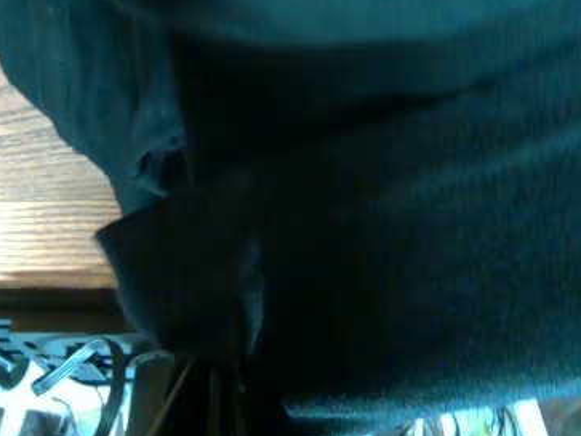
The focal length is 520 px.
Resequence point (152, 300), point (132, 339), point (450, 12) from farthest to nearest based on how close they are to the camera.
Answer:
point (132, 339), point (450, 12), point (152, 300)

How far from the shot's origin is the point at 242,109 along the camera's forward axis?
146 millimetres

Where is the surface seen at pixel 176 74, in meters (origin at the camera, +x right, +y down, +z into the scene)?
(-0.031, -0.039, 0.139)

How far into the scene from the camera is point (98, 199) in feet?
0.733

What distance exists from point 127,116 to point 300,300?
0.071 metres

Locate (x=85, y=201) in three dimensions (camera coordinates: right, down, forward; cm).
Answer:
(-9.2, -0.7, 22.3)

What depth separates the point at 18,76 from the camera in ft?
0.452

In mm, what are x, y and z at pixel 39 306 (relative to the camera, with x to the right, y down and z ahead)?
(-138, 49, 273)

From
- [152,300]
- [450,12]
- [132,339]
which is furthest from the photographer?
[132,339]

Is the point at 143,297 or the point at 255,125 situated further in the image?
the point at 255,125

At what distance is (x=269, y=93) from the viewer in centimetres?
14.9

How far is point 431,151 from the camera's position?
0.488 ft

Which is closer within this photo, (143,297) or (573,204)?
(143,297)

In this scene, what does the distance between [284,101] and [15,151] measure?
118 mm

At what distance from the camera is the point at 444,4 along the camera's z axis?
0.142m

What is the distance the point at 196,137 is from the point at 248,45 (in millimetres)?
30

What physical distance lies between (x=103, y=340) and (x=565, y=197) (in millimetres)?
238

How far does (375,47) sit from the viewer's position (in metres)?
0.149

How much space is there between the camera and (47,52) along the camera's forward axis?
0.435ft

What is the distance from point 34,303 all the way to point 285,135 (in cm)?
20.2

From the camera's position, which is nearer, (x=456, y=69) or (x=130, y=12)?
(x=130, y=12)

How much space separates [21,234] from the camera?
246 millimetres

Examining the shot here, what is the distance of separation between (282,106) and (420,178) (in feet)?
0.142
